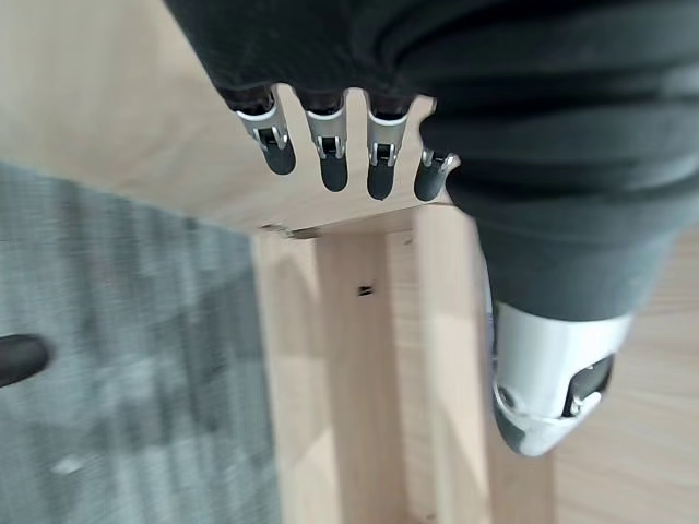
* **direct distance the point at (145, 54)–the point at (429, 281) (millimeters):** 300
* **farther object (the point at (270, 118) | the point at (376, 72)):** point at (270, 118)
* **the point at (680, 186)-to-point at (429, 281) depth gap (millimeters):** 324
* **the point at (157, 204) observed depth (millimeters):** 581
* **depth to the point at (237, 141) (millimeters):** 313
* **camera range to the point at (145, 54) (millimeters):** 215
